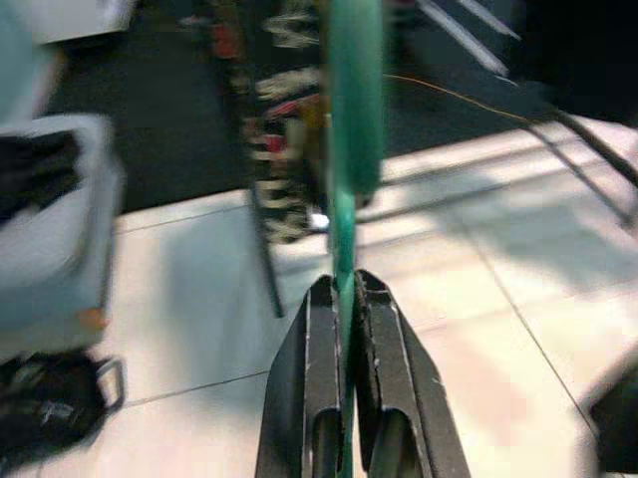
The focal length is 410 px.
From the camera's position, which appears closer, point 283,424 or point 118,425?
point 283,424

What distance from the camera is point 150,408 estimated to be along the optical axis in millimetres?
840

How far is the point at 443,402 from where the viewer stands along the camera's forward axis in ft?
0.229

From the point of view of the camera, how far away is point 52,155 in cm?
84.3

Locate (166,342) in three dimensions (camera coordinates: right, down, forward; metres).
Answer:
(-0.359, 0.244, 0.931)

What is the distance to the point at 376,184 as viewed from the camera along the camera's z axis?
0.084 meters

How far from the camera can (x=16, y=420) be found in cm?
77.4

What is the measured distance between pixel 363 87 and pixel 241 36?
0.377 m

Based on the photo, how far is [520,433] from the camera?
756 mm

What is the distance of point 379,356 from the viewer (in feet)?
0.243

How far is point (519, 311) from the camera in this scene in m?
0.906

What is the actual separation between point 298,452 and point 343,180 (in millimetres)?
49

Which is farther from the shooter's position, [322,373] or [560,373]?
[560,373]

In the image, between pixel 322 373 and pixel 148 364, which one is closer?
pixel 322 373

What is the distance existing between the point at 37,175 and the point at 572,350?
1153mm

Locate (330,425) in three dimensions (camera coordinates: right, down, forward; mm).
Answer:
(1, 31, 67)

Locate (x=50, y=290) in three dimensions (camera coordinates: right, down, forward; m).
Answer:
(-0.523, 0.103, 0.772)

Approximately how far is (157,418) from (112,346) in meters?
0.214

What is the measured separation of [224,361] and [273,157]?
0.562 m

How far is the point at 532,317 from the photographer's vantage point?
0.897 meters

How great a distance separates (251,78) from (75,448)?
827 mm
